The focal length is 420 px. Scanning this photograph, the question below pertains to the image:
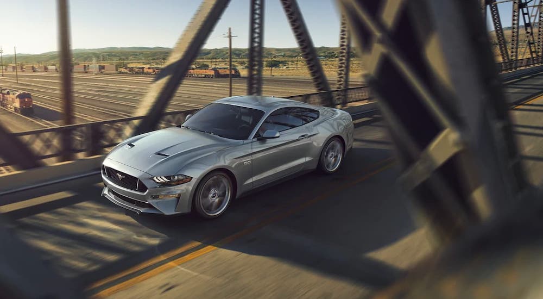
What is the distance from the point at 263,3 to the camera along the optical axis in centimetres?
1341

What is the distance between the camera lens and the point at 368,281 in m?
4.28

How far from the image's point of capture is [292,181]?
7.79 meters

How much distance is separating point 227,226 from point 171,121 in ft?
18.1

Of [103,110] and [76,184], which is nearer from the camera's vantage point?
[76,184]

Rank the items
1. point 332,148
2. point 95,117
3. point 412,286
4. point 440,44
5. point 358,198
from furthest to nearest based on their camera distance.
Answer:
point 95,117 > point 332,148 > point 358,198 > point 440,44 > point 412,286

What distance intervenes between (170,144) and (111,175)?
95 cm

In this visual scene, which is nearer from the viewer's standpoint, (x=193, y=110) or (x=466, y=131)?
(x=466, y=131)

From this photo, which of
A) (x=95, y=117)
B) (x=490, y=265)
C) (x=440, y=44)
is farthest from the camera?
(x=95, y=117)

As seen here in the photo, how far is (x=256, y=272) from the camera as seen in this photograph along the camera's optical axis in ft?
14.6

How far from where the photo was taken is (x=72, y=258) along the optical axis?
473cm

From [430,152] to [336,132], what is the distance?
6881 millimetres

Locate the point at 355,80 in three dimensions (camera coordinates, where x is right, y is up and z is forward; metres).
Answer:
(13.19, 10.73, 65.00)

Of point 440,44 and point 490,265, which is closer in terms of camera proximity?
point 490,265

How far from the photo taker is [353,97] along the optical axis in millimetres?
17938

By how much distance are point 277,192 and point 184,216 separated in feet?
5.77

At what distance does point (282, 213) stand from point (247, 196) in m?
0.93

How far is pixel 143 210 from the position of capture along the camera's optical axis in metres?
5.56

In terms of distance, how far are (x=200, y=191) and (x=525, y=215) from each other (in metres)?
5.28

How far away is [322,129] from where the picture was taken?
7.90m

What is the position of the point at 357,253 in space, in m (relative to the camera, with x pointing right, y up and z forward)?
(1.01, -1.22, 4.89)

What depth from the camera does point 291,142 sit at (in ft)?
23.5

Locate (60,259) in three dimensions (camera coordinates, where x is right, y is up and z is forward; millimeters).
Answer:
(-2390, -1239, 4715)
